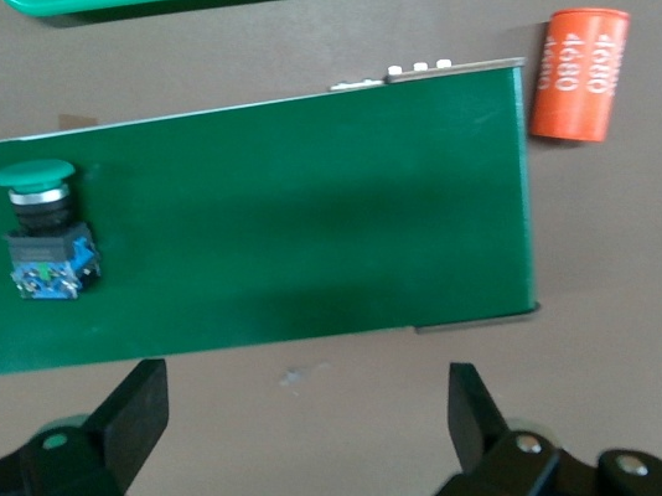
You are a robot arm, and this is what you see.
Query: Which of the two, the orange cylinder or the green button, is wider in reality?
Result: orange cylinder
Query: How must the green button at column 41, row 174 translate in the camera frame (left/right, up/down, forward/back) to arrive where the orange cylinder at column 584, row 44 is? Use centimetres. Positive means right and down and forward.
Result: [32.2, -8.3, 2.6]
